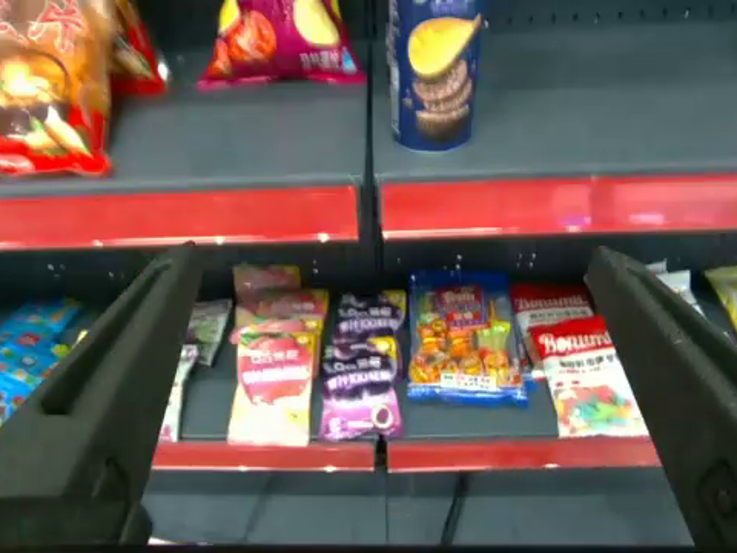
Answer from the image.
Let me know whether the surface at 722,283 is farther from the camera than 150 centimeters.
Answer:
no
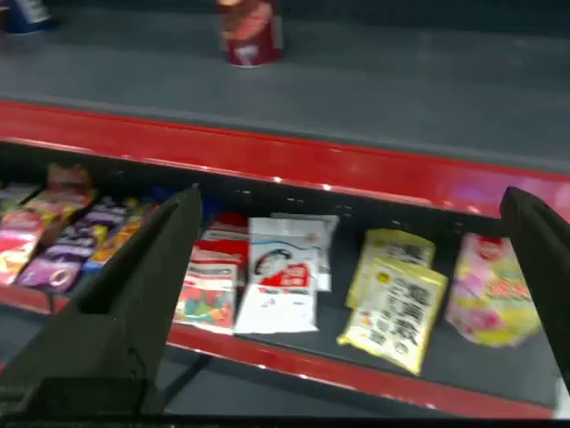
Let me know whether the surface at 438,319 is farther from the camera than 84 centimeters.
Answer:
no
